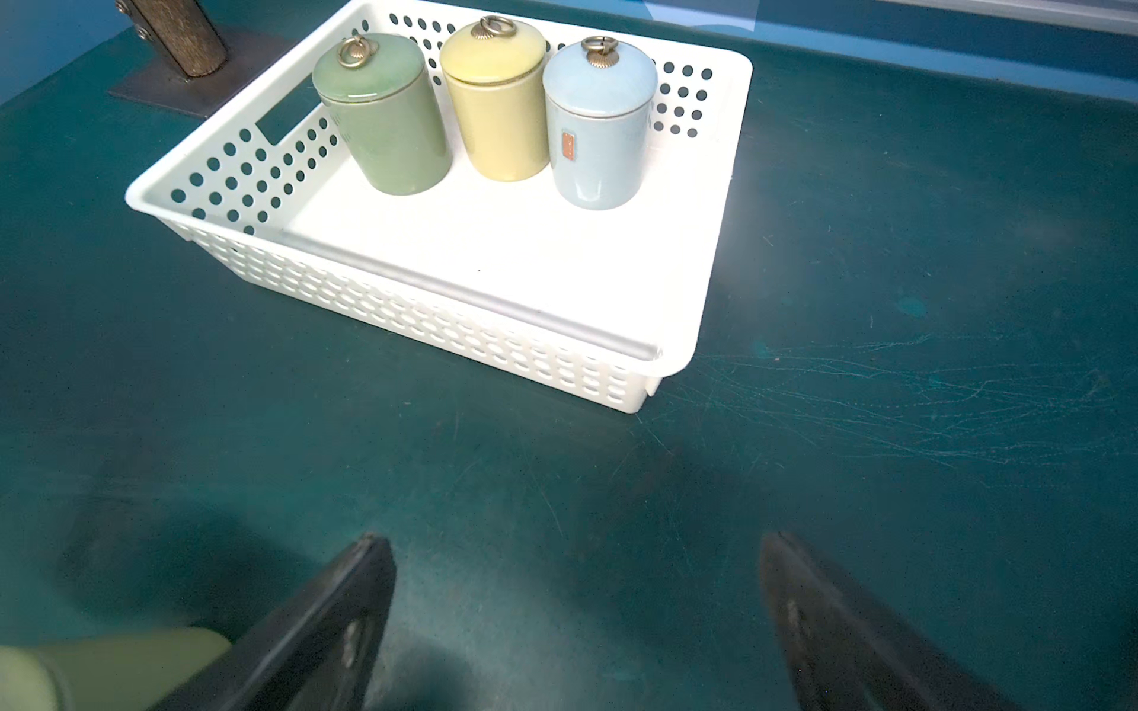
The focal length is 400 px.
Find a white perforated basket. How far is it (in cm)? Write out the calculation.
Pixel: (469, 332)
Edges: (194, 130), (716, 239)
Apparent size = √((716 − 194)² + (239 − 130)²) = 533 px
Actual size ≈ 34.6 cm
Depth = focal length × actual size / apparent size = 400 × 34.6 / 533 = 26.0 cm
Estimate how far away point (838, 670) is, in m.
0.07
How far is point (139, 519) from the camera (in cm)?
22.9
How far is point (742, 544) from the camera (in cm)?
22.3
